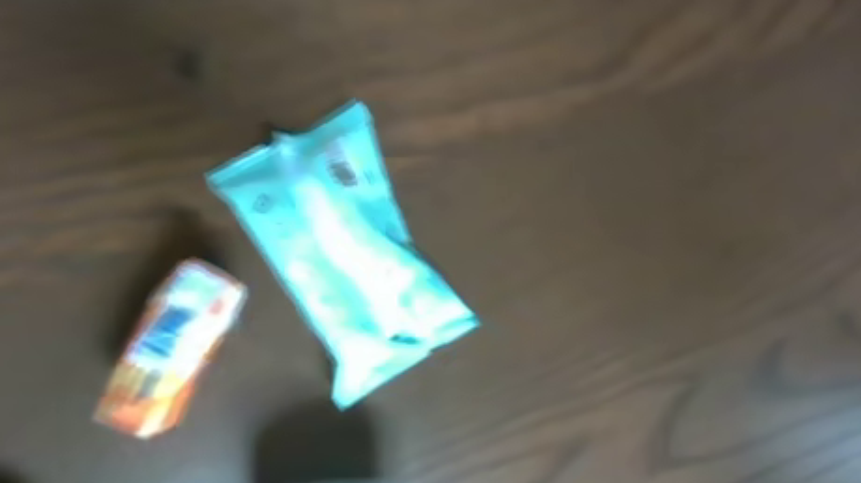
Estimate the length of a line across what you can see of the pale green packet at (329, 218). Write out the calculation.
True size ≈ 13.4 cm
Endpoints: (281, 133), (413, 363)
Apparent size = sqrt((413 - 281)^2 + (363 - 133)^2) = 265 px
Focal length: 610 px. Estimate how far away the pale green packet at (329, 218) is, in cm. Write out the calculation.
Depth = focal length * true size / apparent size = 610 * 13.4 / 265 = 30.8 cm
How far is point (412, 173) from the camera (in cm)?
33.2
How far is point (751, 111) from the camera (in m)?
0.39
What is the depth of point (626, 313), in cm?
35.9
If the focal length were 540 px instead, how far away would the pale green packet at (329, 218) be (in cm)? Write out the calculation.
Depth = focal length * true size / apparent size = 540 * 13.4 / 265 = 27.3 cm
